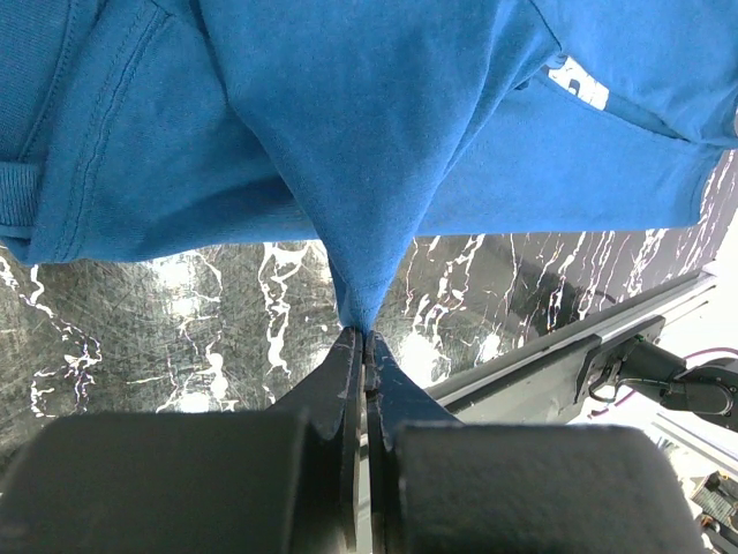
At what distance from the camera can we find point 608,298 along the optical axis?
1.620 ft

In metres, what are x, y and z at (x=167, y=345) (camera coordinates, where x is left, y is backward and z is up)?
(0.093, -0.206, -0.030)

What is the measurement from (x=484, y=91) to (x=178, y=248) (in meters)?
0.162

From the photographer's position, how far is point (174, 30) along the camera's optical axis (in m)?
0.152

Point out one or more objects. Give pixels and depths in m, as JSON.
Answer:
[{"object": "cloth", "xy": [381, 139], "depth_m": 0.184}]

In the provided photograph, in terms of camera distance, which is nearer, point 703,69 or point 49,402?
point 49,402

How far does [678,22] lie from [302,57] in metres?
0.342

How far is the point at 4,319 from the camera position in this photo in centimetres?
16.3

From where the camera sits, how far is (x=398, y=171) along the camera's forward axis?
0.597 ft

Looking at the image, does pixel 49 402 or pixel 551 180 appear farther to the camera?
pixel 551 180

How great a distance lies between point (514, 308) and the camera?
381mm

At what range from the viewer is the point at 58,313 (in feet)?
0.568

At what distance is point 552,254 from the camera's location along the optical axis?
383mm

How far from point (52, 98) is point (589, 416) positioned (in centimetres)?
65.7

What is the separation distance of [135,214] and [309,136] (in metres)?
0.072

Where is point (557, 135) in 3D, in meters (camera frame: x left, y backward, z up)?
(-0.130, -0.311, 0.101)

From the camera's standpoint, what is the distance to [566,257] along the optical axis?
401 millimetres

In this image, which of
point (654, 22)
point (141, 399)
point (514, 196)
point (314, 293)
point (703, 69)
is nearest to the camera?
point (141, 399)
